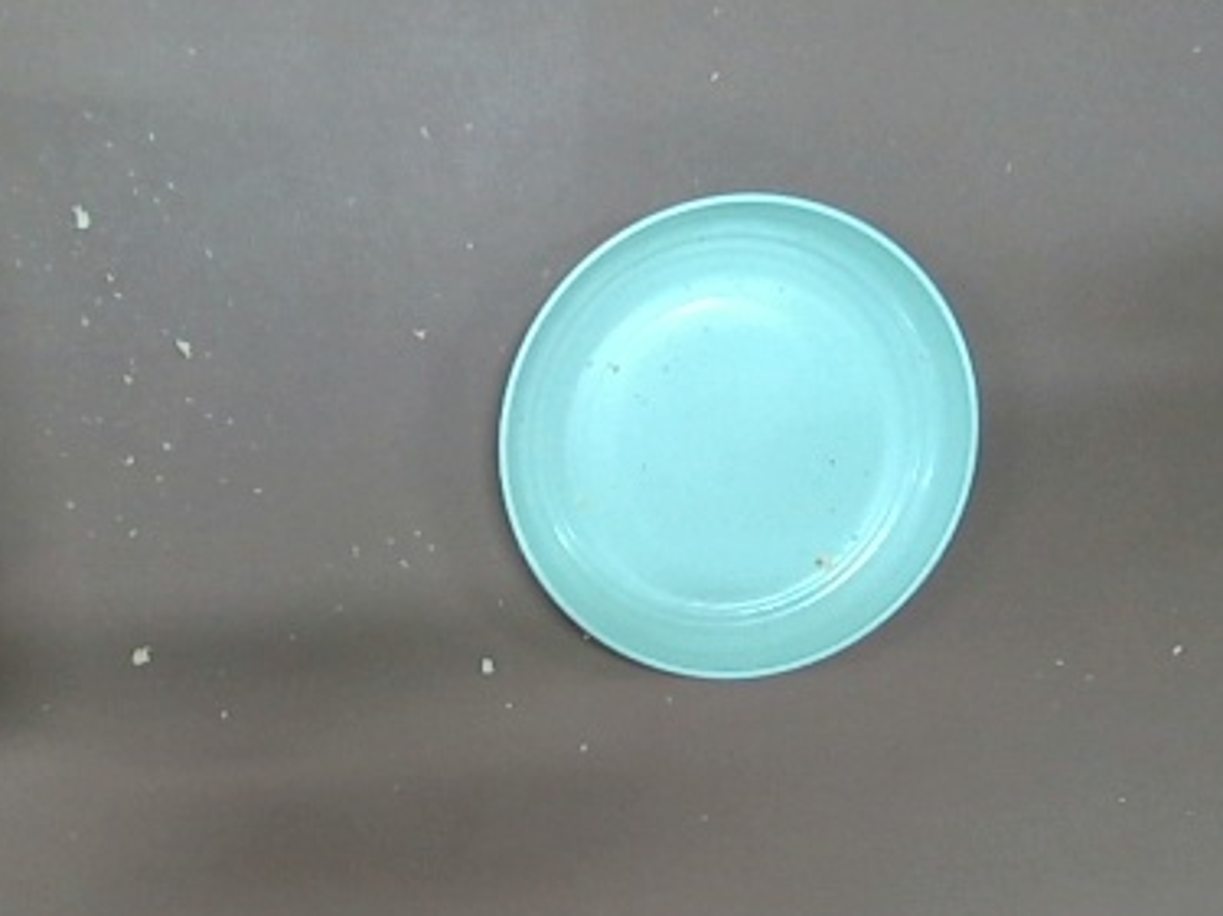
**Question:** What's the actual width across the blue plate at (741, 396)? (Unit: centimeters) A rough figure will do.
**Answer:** 20 centimeters

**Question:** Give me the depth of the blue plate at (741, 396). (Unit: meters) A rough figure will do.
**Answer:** 0.53 meters

